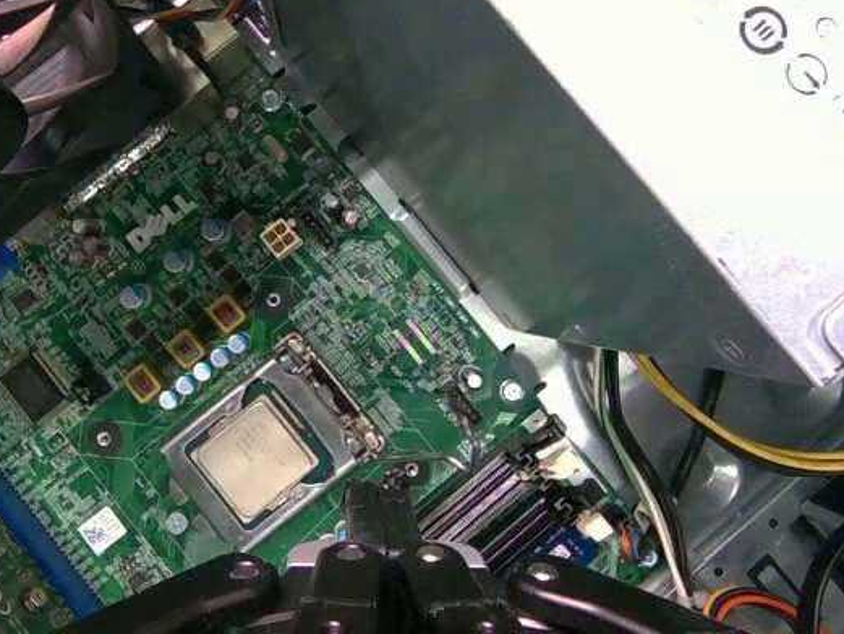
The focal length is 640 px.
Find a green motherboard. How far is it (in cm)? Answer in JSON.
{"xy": [237, 240], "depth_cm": 22.6}
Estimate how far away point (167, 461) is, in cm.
21.7
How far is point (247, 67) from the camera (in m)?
0.228
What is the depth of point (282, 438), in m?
0.216
